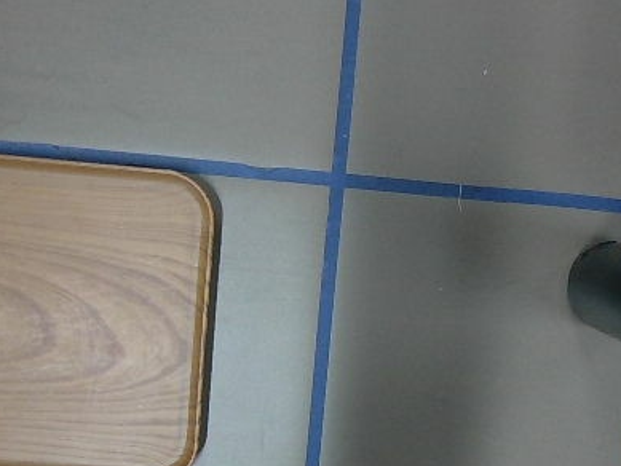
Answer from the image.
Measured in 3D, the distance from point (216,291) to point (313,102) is 147 mm.
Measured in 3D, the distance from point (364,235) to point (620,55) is 221 mm.
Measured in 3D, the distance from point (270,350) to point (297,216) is 97 mm.
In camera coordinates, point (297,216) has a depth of 522 mm.
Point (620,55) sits 511 mm from the camera.
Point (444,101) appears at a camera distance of 515 mm.
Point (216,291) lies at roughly 525 mm from the camera.
